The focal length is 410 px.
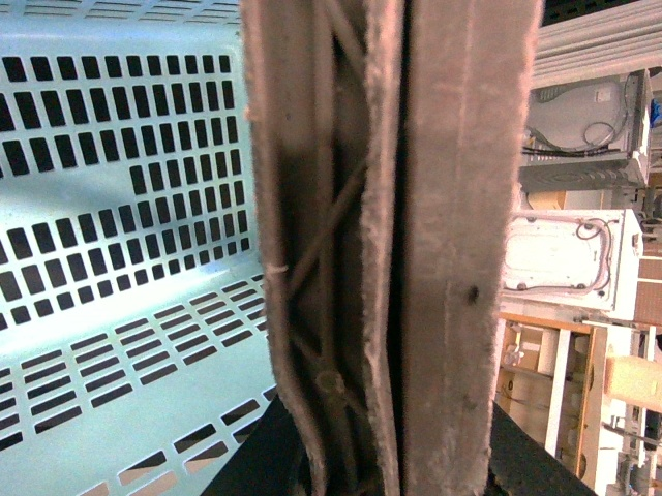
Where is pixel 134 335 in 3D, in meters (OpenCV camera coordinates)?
(-0.143, 0.061, 0.301)

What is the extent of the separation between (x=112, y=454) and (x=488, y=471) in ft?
0.71

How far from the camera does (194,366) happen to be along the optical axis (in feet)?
0.89

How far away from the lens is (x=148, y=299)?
0.33m

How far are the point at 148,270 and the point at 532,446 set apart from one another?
0.31m

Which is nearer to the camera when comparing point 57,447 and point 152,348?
point 57,447

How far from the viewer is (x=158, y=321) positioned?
313mm

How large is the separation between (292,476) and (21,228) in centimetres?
27.6

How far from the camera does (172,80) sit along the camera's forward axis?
0.28m

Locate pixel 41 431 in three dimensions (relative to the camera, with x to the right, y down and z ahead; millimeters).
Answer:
(-160, 99, 226)

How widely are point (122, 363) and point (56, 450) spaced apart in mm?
66

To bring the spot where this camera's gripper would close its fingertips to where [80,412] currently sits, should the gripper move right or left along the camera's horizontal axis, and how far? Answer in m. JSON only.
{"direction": "left", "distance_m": 0.154}

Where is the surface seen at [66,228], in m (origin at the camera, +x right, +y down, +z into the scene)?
(-0.177, -0.016, 0.275)

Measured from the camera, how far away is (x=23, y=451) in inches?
8.48

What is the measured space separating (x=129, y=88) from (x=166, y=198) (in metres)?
0.08

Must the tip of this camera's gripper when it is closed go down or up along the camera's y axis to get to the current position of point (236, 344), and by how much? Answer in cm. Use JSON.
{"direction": "down", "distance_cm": 4.3}

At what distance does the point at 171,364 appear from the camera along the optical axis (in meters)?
0.27

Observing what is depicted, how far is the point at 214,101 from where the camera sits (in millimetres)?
310

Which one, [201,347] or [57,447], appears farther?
[201,347]

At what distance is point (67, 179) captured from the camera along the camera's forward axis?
0.27 meters

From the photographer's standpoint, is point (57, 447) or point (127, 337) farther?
point (127, 337)

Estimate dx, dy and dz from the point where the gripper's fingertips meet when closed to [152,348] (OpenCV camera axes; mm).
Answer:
(-133, 46, 184)

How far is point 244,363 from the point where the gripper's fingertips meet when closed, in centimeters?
19.1

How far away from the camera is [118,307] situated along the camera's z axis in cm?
31.3

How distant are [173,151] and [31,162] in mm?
88
